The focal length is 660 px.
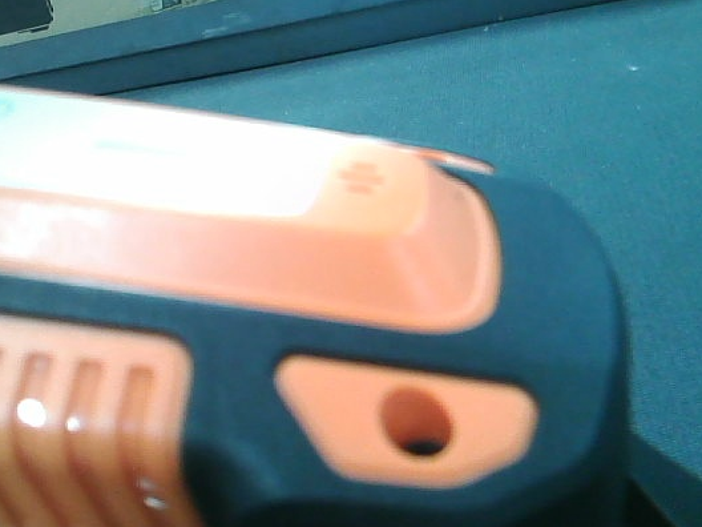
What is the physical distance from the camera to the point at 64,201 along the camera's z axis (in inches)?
2.42

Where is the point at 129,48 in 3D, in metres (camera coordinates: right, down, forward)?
(-0.249, -0.242, 0.740)

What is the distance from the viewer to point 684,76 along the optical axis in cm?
48.5

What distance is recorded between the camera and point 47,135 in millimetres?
70

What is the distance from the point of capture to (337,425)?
0.173ft

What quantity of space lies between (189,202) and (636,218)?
1.098 ft

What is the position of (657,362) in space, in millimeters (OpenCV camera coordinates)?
(122, 40, 272)

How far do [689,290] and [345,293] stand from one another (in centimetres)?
28.6

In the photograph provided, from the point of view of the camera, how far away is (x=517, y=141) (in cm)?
45.8

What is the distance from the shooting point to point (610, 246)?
1.111 feet

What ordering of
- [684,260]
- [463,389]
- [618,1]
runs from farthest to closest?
1. [618,1]
2. [684,260]
3. [463,389]

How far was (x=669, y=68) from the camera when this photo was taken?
1.644 feet

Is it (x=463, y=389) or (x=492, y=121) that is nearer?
(x=463, y=389)

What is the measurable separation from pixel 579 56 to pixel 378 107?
0.560ft

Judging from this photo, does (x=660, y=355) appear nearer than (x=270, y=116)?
Yes

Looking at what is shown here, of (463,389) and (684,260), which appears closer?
(463,389)

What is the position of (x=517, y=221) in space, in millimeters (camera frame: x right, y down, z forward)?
(17, -4, 69)

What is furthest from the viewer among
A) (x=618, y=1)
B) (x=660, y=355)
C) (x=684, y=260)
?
(x=618, y=1)

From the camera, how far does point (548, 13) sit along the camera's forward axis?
661 mm

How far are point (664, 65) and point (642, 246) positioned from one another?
0.790 ft

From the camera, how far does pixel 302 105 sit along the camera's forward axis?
608mm

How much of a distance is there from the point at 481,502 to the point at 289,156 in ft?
0.131
